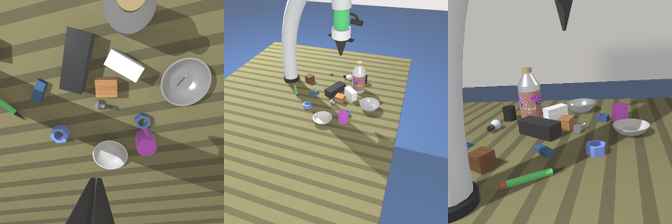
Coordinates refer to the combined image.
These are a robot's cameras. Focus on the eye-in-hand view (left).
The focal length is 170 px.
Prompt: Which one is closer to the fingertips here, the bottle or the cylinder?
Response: bottle

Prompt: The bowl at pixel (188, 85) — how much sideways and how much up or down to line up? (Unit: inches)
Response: right 6.8, then up 0.2

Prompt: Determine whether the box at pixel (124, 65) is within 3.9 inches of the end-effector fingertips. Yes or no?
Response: no

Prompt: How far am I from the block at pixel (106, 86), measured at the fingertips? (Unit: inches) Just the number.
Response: 8.8

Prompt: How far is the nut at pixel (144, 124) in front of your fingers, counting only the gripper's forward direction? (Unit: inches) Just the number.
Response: 9.4

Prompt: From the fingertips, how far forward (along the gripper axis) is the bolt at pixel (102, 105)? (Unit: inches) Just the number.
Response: 9.4

